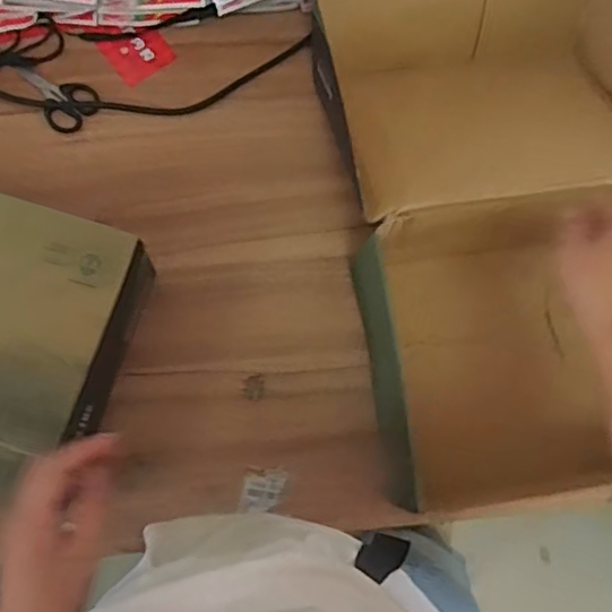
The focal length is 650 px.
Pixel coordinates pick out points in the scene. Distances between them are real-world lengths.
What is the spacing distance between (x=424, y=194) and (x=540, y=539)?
40.74 inches

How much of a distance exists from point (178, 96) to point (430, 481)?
20.88 inches

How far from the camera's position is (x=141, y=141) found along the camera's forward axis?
737 millimetres

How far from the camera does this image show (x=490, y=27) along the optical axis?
75.1 centimetres

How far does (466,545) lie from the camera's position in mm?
1420

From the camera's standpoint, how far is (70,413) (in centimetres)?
53.7

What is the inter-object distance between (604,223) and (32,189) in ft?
1.850

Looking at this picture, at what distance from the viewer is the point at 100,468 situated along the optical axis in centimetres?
45.2

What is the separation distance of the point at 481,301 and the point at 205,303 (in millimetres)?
305

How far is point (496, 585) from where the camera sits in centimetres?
140.0

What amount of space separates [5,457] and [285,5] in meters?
0.580

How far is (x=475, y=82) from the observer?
746 mm

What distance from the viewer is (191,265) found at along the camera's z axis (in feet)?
2.322

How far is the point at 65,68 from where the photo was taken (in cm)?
73.5

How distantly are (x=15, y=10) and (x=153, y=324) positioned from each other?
15.78 inches

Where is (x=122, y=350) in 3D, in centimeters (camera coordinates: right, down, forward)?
(-19.1, 4.4, 66.1)

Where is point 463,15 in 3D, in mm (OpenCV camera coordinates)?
(176, -332, 730)

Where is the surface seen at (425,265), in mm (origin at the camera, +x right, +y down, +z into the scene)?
(132, -48, 733)
